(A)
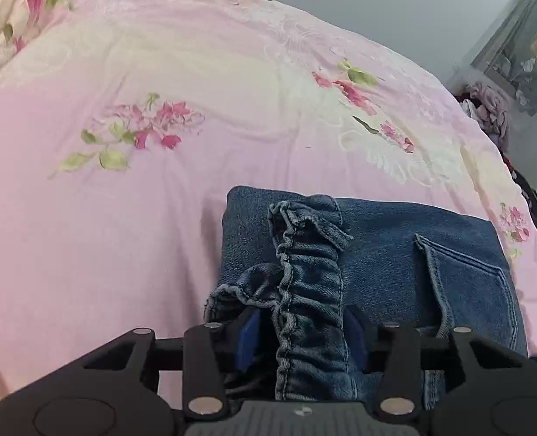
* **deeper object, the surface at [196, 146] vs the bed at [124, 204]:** The surface at [196, 146]
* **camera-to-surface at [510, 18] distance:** 53.9 inches
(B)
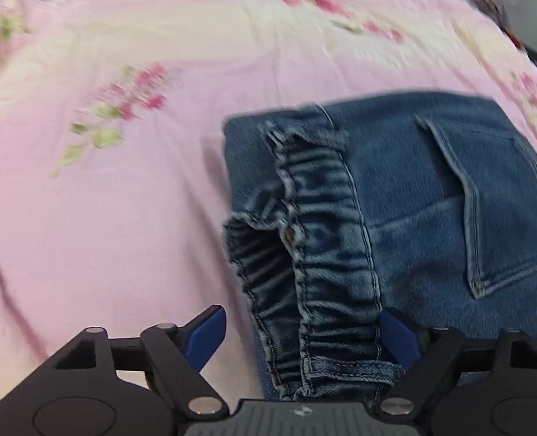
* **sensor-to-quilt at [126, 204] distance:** 8.8 inches
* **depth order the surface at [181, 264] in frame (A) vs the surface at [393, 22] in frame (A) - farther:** The surface at [393, 22] in frame (A)
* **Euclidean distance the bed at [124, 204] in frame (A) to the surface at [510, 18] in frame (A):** 93.4 inches
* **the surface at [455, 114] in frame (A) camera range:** 23.7 inches
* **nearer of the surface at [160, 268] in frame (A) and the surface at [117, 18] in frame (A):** The surface at [160, 268] in frame (A)
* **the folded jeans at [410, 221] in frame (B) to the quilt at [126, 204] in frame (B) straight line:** 7.6 inches
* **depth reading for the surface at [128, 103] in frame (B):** 10.9 inches
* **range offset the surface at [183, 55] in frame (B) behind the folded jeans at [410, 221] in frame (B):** 5.7 inches
